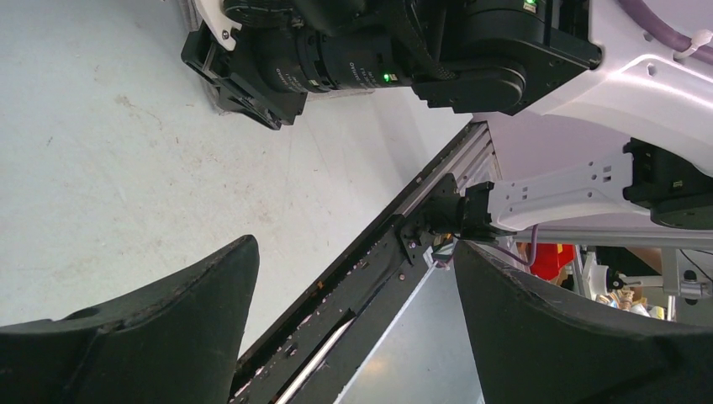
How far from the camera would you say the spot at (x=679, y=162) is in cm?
30.0
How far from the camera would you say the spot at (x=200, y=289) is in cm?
9.5
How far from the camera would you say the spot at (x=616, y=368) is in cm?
5.6
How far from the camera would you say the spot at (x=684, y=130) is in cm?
21.9
